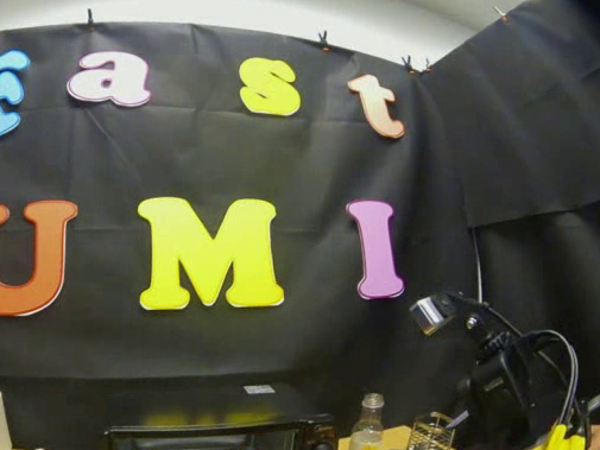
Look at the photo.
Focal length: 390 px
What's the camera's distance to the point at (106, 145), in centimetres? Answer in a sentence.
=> The depth of the point at (106, 145) is 78.8 cm.
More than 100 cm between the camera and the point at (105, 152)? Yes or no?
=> no
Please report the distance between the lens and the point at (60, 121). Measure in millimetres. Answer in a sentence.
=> The distance between the lens and the point at (60, 121) is 755 mm.
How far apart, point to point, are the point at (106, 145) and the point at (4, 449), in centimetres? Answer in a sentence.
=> The point at (106, 145) and the point at (4, 449) sit about 78.1 cm from each other.
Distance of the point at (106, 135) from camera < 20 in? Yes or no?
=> no
